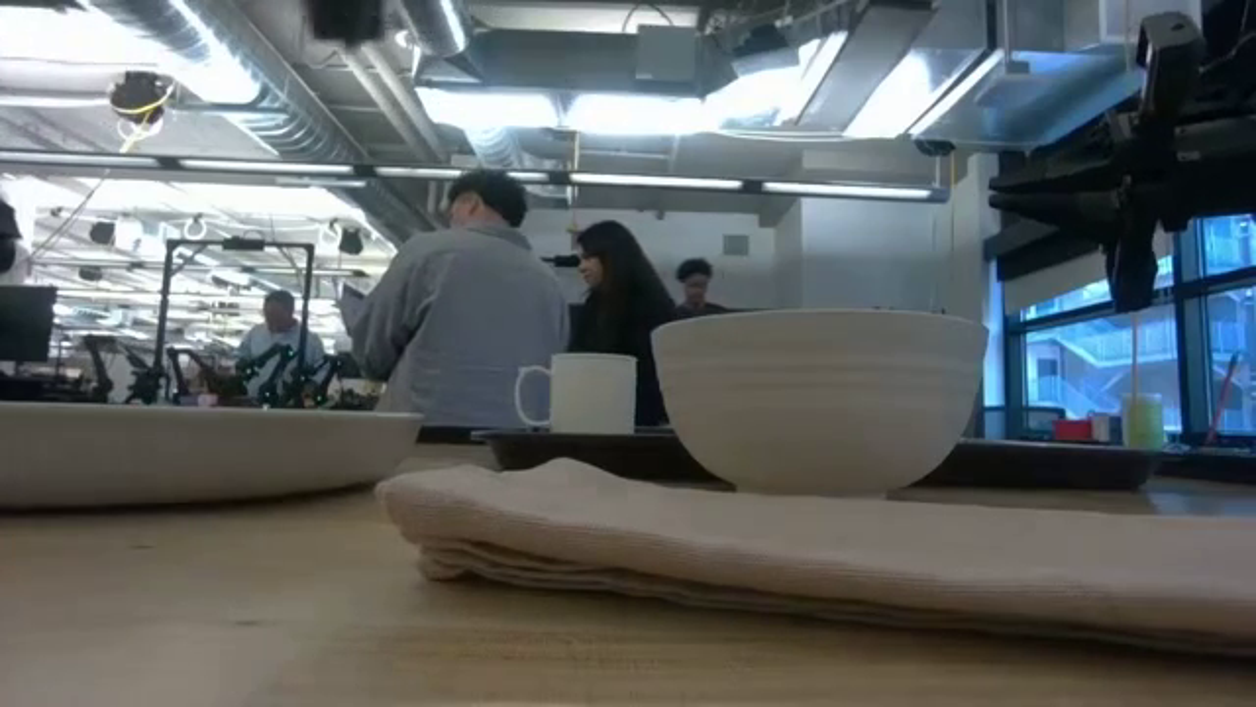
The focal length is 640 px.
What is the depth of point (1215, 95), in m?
0.396
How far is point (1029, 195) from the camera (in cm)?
43.8
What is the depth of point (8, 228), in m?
0.409
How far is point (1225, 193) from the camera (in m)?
0.369
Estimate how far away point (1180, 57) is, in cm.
33.1
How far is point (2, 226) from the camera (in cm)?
40.4
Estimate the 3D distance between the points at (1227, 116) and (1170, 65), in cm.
9.3
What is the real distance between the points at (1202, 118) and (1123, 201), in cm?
5.8
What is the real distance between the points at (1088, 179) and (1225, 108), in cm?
8.7
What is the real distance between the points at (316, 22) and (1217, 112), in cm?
61.5
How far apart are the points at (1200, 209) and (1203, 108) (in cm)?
6.4
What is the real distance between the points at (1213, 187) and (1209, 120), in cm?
5.1
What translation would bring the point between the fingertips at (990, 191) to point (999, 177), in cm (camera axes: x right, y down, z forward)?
0.2, -0.7, -0.8
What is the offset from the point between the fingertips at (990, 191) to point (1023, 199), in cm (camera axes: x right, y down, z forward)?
1.8, 0.8, -0.9
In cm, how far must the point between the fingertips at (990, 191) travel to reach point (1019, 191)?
2.2
